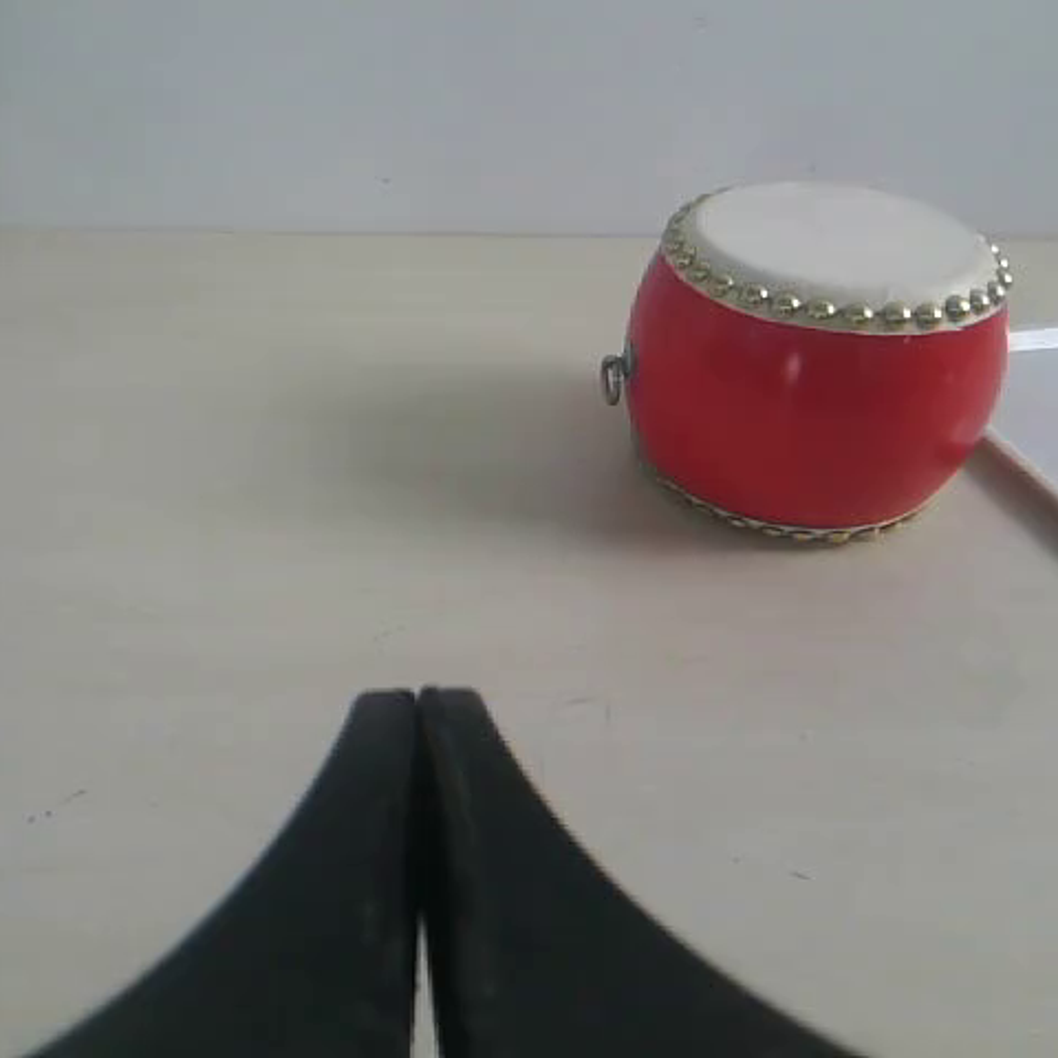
1. If this photo were rotated 180 degrees, would the drum end up left of centre?
yes
2. To set a sponge in the same half of the image as the drum, should the robot put it in the right or left half?
right
